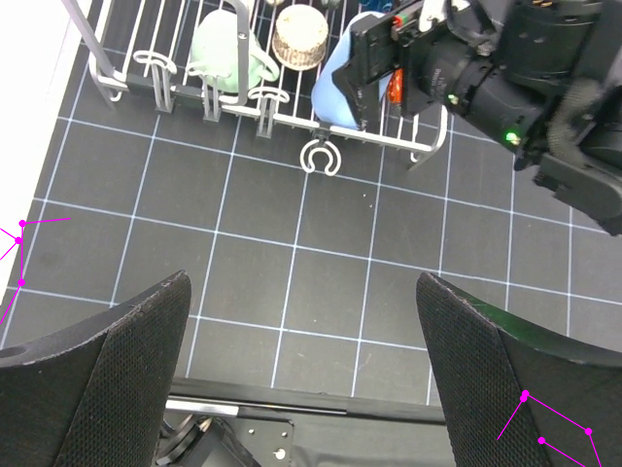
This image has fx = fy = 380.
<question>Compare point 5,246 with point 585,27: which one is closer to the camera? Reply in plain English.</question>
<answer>Point 585,27.</answer>
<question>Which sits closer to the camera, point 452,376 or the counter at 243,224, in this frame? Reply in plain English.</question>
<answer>Point 452,376, by the look of it.</answer>
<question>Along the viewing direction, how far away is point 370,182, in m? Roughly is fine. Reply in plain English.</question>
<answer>I'd estimate 0.54 meters.</answer>
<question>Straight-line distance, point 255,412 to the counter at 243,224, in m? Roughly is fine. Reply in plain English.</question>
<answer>My estimate is 0.23 meters.</answer>
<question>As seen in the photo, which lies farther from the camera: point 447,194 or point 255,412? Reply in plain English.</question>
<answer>Farther: point 447,194</answer>
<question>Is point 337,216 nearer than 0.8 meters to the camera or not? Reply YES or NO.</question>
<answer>YES</answer>
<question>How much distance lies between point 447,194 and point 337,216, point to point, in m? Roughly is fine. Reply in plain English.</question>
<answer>Just about 0.17 meters.</answer>
